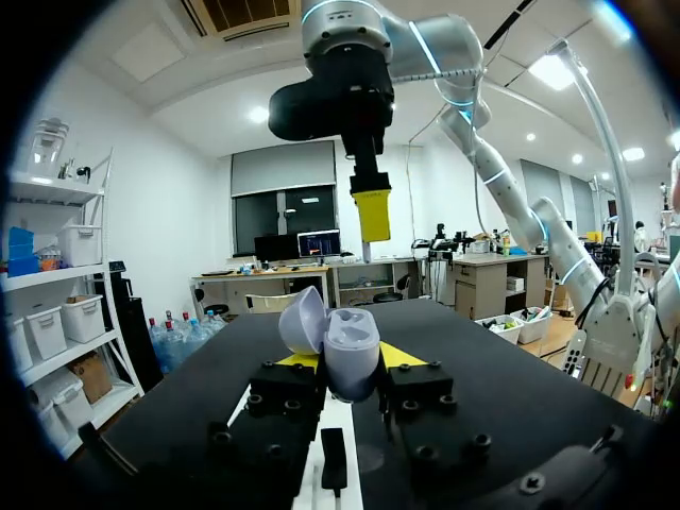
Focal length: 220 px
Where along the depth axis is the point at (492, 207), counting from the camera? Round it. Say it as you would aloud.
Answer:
Two hundred eighty-eight centimetres.
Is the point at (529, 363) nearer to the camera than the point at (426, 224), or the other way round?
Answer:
The point at (529, 363).
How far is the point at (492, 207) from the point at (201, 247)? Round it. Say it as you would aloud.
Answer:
Four hundred eighteen centimetres.
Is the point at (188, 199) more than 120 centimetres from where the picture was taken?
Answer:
Yep.
